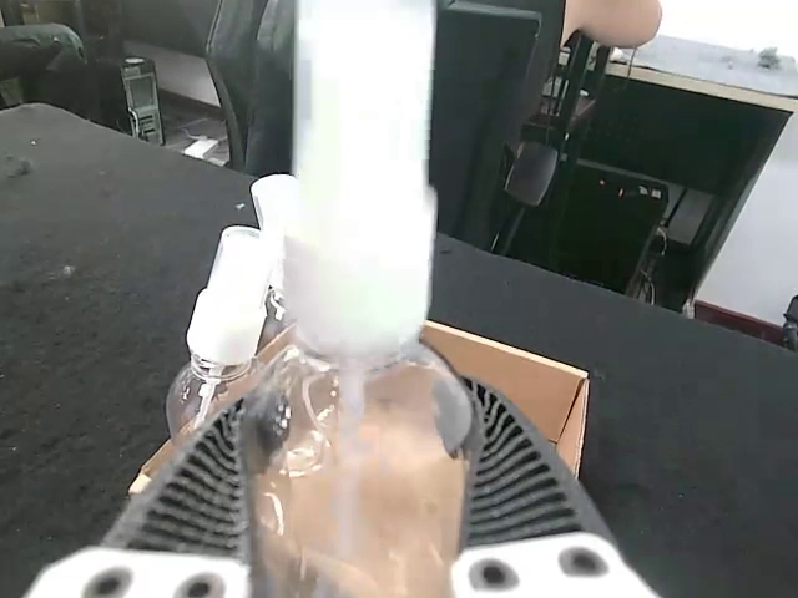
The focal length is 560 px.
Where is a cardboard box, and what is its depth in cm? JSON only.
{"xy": [546, 389], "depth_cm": 29.4}
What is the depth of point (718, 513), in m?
0.286
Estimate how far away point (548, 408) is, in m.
0.298
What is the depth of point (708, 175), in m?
1.486
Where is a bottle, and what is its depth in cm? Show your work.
Location: (228, 318)
Endpoints: (189, 327), (256, 348)
Size in the image = sqrt((256 - 189)^2 + (348 - 327)^2) = 70 px
Actual size: about 2.4 cm
Depth = focal length * actual size / size in the image = 560 * 2.4 / 70 = 19.2 cm
